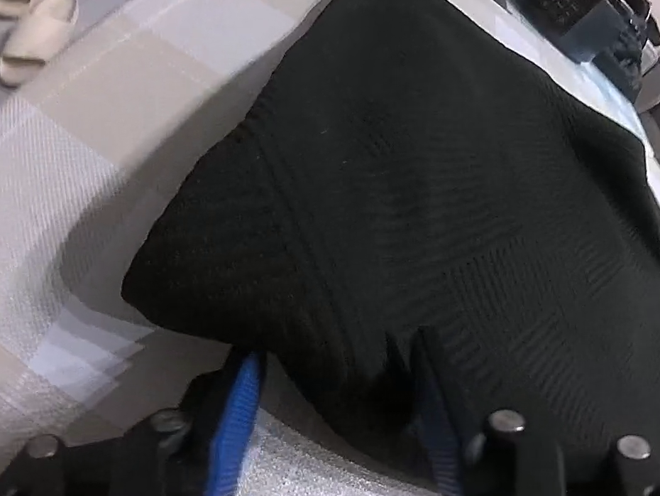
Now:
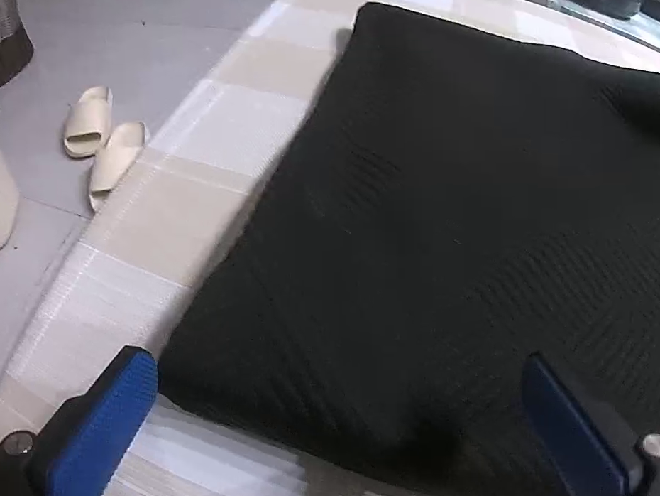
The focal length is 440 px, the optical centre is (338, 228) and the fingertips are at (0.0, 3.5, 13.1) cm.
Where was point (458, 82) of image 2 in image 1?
[446, 62]
